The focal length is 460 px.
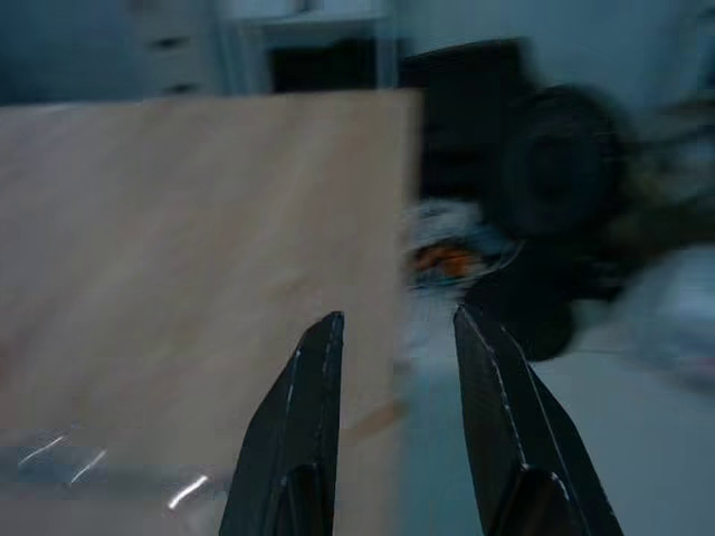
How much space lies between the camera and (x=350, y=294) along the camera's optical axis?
0.300 meters

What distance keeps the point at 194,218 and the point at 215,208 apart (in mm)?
20

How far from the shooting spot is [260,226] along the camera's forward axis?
373 mm

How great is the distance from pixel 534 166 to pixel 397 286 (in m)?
0.692

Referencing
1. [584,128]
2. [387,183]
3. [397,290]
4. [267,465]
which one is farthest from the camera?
[584,128]

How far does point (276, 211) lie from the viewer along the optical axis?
1.271 feet

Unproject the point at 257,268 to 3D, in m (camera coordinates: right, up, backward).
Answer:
(-0.075, -0.001, -0.330)

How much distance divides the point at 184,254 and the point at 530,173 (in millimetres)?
726

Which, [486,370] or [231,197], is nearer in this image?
[486,370]

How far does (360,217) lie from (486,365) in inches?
11.60

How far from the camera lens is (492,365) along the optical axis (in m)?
0.081

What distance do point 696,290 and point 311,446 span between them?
1.050 m

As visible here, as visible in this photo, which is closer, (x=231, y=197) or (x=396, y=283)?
(x=396, y=283)

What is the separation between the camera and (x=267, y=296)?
30.5 cm

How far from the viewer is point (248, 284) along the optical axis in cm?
31.6

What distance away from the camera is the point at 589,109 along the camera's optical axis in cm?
86.7

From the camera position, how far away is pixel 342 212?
1.237ft

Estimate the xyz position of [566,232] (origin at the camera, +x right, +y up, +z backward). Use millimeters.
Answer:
(417, 70, -922)

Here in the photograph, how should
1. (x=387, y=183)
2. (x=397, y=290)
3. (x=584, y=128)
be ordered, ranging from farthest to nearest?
(x=584, y=128), (x=387, y=183), (x=397, y=290)

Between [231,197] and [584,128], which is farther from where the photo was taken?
[584,128]

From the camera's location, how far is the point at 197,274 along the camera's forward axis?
0.333 meters

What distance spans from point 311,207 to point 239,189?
0.274ft

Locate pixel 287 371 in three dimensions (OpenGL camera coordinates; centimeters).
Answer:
(-1.3, -1.9, -8.4)
